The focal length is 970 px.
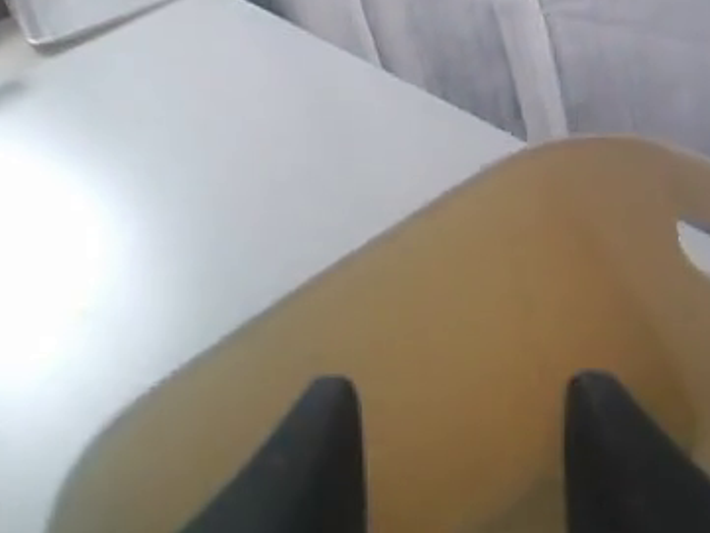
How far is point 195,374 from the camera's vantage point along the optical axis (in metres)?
0.31

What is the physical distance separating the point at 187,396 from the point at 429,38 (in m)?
0.48

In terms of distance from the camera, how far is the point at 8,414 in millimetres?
543

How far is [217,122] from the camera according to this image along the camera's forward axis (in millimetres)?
714

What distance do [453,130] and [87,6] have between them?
0.52 metres

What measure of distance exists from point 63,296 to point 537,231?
34.4 centimetres

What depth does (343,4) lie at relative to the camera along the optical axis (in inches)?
32.27

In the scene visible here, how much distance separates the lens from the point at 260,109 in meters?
0.71

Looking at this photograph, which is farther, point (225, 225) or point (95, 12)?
point (95, 12)

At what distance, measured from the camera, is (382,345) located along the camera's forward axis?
1.140 feet

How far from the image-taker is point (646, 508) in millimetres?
86

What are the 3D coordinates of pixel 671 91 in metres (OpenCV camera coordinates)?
(0.184, -0.102, 0.547)

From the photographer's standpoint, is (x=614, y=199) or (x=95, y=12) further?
(x=95, y=12)

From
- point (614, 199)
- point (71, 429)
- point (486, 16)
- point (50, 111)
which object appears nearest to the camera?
point (614, 199)

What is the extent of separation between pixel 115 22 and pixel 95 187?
11.87 inches

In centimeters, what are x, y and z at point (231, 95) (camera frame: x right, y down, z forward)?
(-9.4, -13.1, 74.3)

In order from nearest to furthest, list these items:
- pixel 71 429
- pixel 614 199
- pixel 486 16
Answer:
pixel 614 199 → pixel 71 429 → pixel 486 16

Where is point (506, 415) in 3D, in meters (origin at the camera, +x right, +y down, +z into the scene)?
(0.061, 0.060, 0.394)

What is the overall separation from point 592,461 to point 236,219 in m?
0.53

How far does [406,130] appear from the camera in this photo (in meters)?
0.64

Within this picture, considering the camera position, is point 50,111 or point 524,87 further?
point 50,111

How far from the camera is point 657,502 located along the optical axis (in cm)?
8.7

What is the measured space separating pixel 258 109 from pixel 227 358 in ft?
1.40
